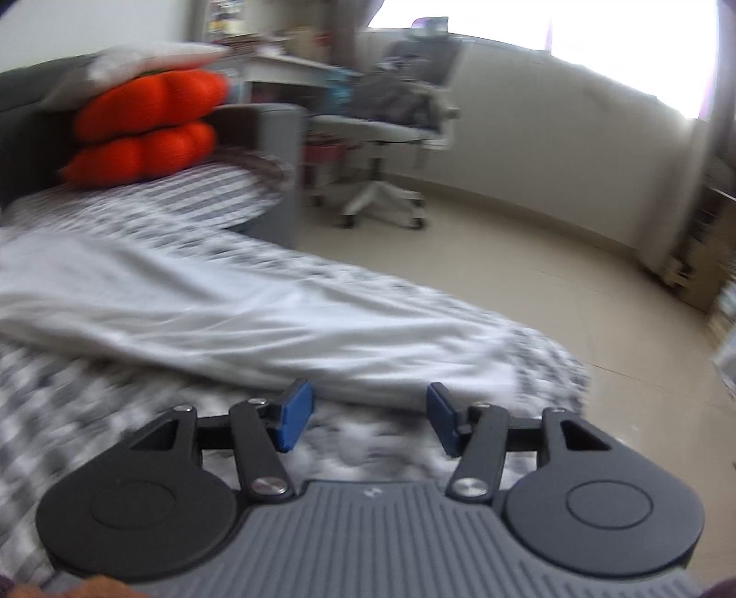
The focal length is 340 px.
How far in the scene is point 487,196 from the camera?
195.0cm

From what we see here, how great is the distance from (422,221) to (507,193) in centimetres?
77.1

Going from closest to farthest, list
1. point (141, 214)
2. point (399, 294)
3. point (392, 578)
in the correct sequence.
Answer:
point (392, 578)
point (399, 294)
point (141, 214)

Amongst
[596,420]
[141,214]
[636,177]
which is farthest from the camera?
[636,177]

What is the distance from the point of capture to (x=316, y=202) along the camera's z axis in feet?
5.417

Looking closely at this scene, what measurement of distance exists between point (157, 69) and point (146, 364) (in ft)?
2.433

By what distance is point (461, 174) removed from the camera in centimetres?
195.0

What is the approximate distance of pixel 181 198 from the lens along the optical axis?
1.725 ft

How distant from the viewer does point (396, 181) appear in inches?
82.65

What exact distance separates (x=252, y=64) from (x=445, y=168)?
1.322 m

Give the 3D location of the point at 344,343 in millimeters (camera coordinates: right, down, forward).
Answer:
(-14, 20, 183)

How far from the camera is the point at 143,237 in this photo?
30.1 centimetres

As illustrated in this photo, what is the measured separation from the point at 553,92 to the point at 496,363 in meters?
2.063

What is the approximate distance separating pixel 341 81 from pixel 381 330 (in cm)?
180.4

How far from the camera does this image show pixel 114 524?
0.036 meters

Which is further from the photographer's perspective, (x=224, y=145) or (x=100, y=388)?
(x=224, y=145)

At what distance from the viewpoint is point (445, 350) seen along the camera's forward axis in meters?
0.198

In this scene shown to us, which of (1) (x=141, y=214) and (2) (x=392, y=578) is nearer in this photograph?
(2) (x=392, y=578)

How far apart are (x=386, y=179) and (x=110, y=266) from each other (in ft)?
6.786

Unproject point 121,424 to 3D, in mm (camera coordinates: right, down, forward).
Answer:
(-119, 57, 125)

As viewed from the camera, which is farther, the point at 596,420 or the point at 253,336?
the point at 596,420

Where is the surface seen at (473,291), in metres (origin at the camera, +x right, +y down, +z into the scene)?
(0.350, -0.046, 1.122)

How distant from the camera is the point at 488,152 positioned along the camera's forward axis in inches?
71.65
